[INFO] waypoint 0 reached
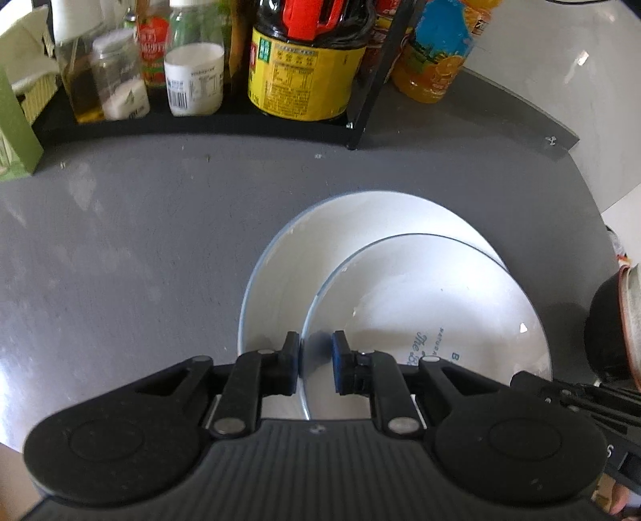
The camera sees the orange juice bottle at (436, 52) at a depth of 272mm.
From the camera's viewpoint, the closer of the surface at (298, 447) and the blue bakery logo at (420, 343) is the surface at (298, 447).
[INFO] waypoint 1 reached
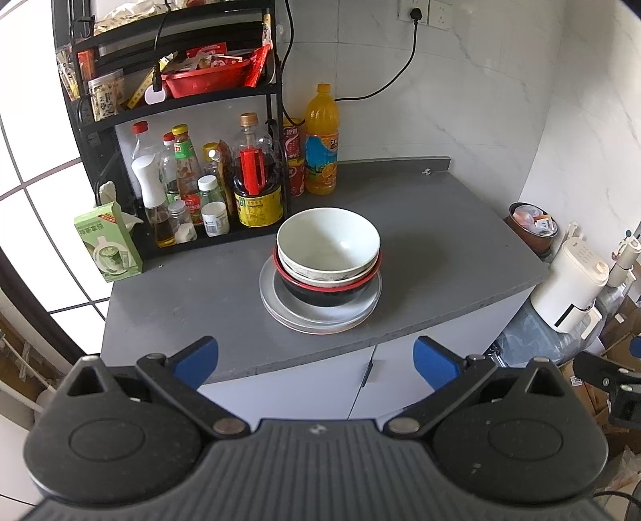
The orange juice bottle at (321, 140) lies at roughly 654mm from the camera.
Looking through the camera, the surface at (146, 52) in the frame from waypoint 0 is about 193mm away.
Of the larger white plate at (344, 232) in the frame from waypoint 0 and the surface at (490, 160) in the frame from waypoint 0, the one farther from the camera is the surface at (490, 160) in the frame from waypoint 0.
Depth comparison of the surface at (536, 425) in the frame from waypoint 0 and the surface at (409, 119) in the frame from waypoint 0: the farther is the surface at (409, 119) in the frame from waypoint 0.
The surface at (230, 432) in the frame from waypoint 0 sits 56mm from the camera.
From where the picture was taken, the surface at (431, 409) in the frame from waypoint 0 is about 75mm away.
